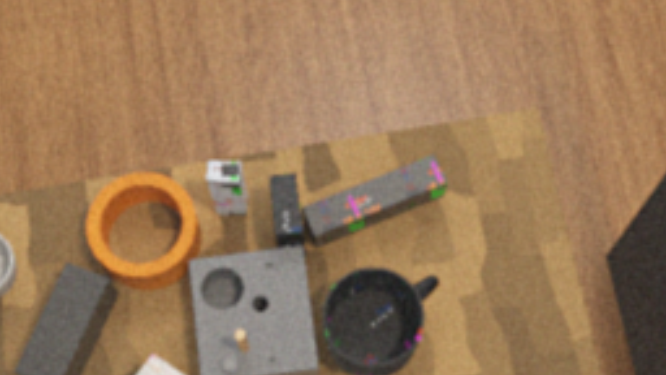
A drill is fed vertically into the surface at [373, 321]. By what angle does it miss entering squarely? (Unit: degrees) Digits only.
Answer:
0
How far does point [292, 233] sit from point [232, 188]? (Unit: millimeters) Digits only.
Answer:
68
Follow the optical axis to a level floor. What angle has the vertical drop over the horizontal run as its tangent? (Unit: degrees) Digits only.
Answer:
70
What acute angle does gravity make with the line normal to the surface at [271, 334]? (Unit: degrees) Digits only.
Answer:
0
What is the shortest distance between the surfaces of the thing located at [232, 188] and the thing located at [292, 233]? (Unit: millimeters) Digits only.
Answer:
24
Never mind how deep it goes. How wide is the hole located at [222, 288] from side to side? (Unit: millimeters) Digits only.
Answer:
39
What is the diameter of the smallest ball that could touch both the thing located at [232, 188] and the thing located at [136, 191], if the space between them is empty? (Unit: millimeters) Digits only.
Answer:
19
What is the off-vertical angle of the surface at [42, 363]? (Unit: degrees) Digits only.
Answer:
89
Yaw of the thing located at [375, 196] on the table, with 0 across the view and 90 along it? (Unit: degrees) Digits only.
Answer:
23
